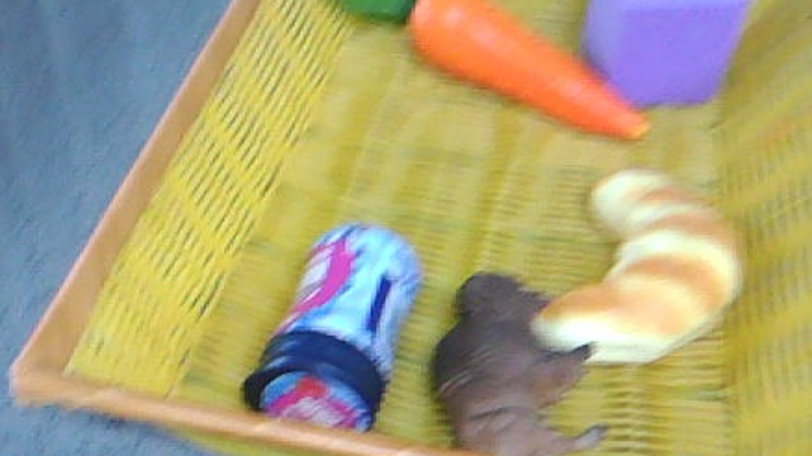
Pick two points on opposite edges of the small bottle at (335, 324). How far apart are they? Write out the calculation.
Physical size ~ 4.1 cm
Endpoints: (292, 307), (394, 348)
Size in the image = sqrt((394 - 292)**2 + (348 - 307)**2) = 110 px
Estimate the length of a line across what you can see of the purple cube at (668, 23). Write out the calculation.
Physical size ~ 7.8 cm
Endpoints: (586, 23), (742, 23)
Size in the image = 742 - 586 = 156 px
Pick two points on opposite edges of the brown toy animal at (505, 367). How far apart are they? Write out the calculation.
Physical size ~ 6.2 cm
Endpoints: (434, 383), (589, 350)
Size in the image = sqrt((589 - 434)**2 + (383 - 350)**2) = 158 px
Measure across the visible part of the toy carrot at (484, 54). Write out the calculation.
Physical size ~ 4.1 cm
Endpoints: (468, 80), (511, 13)
Size in the image = sqrt((511 - 468)**2 + (80 - 13)**2) = 80 px
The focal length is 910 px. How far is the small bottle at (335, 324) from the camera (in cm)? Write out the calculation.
Depth = focal length * physical size / size in the image = 910 * 4.1 / 110 = 33.9 cm
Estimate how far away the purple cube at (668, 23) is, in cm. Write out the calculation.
Depth = focal length * physical size / size in the image = 910 * 7.8 / 156 = 45.5 cm
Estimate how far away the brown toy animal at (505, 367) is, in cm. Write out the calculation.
Depth = focal length * physical size / size in the image = 910 * 6.2 / 158 = 35.7 cm
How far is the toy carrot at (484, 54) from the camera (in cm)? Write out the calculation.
Depth = focal length * physical size / size in the image = 910 * 4.1 / 80 = 46.6 cm
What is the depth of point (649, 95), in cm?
48.9
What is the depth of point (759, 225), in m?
0.410
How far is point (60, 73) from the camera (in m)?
0.526
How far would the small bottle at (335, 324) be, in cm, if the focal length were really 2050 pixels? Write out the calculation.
Depth = focal length * physical size / size in the image = 2050 * 4.1 / 110 = 76.4 cm
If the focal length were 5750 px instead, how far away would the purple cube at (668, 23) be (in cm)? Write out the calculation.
Depth = focal length * physical size / size in the image = 5750 * 7.8 / 156 = 287.5 cm
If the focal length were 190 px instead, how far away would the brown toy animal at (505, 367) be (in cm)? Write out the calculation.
Depth = focal length * physical size / size in the image = 190 * 6.2 / 158 = 7.5 cm
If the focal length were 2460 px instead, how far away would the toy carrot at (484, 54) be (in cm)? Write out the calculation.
Depth = focal length * physical size / size in the image = 2460 * 4.1 / 80 = 126.1 cm
